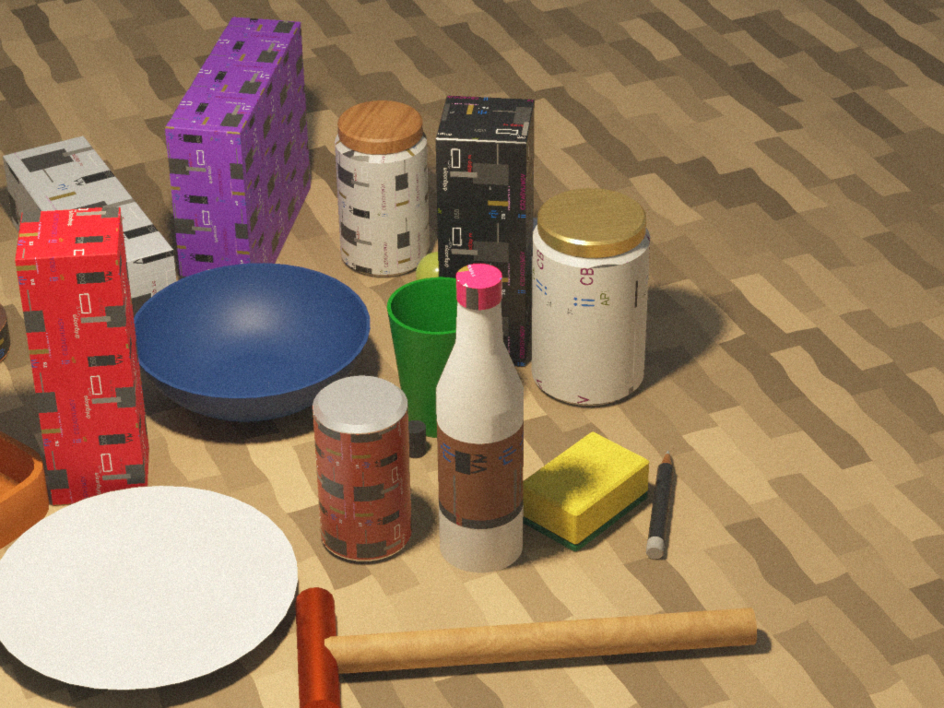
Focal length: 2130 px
Question: Could you estimate how far the bowl near 251,339 is from the camera, in m? Answer in JSON.
Answer: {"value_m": 1.74}

Question: In the actual world, the jar near 382,188 is how far from the cap near 417,439, in m? Answer in JSON.
Answer: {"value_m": 0.26}

Question: Estimate the camera's range to the sponge near 584,490. In m, please. Answer in JSON.
Answer: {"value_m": 1.53}

Question: Range to the cap near 417,439, in m? Answer in JSON.
Answer: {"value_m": 1.61}

Question: What is the depth value of the spot at pixel 590,393, in m? Answer in JSON.
Answer: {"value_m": 1.66}

Question: What distance is there between the spot at pixel 543,191 and the sponge near 584,490, in m? Answer in JSON.
Answer: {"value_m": 0.49}

Question: The spot at pixel 543,191 and the spot at pixel 441,368: which of them is farther from the lens? Answer in JSON.
Answer: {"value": "spot at pixel 543,191"}

Question: The jar near 382,188 closer than 0.7 m to the lens? Answer in JSON.
Answer: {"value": false}

